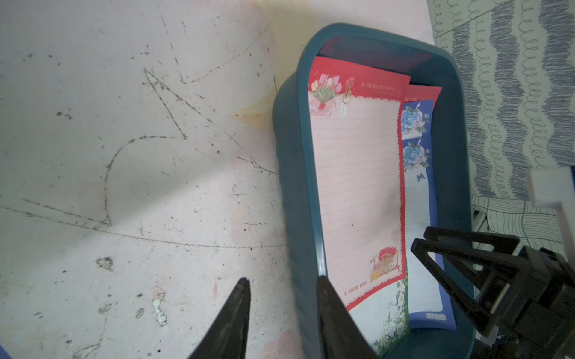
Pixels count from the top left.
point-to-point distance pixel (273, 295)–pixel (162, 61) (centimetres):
20.4
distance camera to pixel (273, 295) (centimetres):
19.1
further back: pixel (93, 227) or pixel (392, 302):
pixel (392, 302)
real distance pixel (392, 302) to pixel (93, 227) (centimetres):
32.7
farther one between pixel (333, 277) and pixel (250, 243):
pixel (333, 277)
